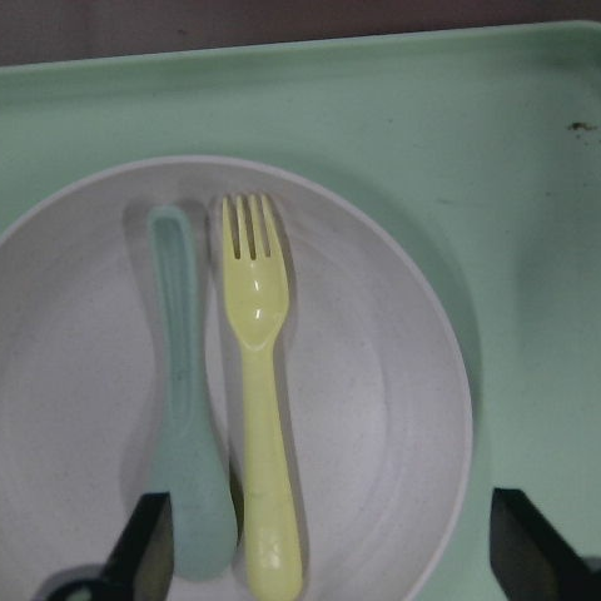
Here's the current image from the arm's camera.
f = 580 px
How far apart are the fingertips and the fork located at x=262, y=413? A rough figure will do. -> Approximately 0.07 metres
